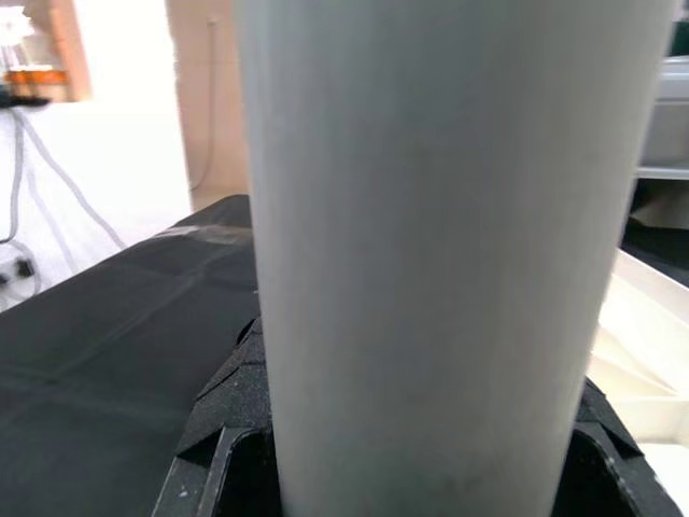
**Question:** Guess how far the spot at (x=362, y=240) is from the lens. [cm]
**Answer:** 4.8 cm

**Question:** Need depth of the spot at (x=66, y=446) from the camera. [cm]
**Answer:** 29.7 cm

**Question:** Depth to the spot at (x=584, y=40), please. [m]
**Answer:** 0.041 m

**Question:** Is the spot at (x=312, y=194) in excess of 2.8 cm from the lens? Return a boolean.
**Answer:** True

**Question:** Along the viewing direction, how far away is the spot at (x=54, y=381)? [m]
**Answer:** 0.356 m

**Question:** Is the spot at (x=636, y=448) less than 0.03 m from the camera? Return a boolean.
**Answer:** False

